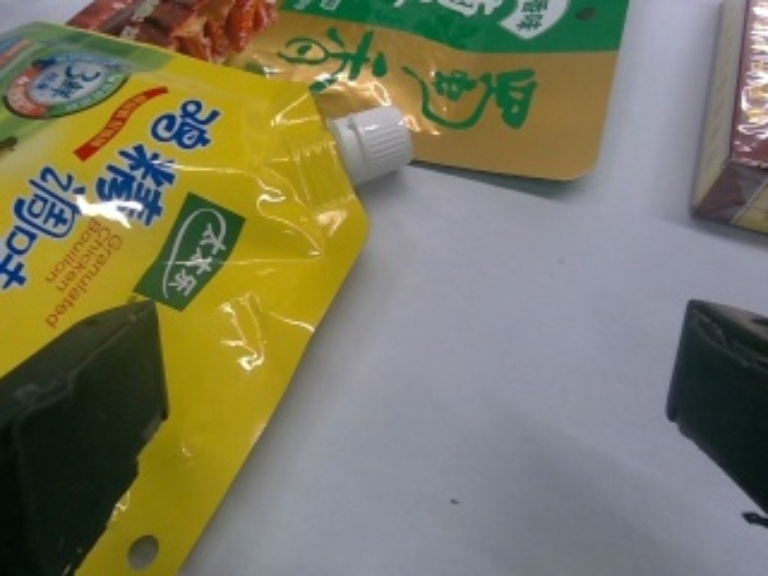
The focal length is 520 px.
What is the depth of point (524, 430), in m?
0.13
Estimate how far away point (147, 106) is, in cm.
16.6
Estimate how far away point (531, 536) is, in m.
0.12
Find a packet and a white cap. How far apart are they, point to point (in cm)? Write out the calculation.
Packet: pixel (102, 174), depth ≈ 15.3 cm
White cap: pixel (370, 133), depth ≈ 15.8 cm
Difference across the image ≈ 8.0 cm
Depth difference = 15.8 − 15.3 = 0.5 cm
Total distance = √(difference across the image² + depth difference²) = √(8.0² + 0.5²) = 8.0 cm
